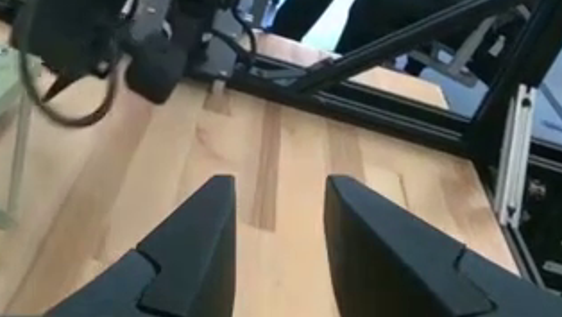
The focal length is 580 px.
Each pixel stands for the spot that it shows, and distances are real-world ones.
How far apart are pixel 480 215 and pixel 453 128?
0.14m

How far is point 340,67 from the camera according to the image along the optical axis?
2.118 feet

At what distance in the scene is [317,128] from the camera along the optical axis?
2.125 feet

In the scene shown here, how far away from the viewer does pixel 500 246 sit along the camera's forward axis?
0.58m

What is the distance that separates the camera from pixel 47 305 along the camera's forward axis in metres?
0.36

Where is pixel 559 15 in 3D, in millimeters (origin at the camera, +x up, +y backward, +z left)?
(143, -588, -275)

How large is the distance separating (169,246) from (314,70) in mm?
591

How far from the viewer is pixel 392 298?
0.08 metres

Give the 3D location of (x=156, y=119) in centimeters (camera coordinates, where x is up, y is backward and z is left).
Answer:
(3.9, -56.1, 12.3)

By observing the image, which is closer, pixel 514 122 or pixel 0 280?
pixel 0 280

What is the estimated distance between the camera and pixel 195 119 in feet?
1.92

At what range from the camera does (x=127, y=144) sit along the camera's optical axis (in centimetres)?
51.6

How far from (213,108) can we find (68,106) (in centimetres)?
15.1

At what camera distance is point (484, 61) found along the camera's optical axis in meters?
2.39

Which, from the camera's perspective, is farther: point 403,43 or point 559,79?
point 559,79

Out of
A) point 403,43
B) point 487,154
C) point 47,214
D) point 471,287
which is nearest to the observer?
point 471,287

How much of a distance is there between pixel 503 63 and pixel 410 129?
0.403 ft
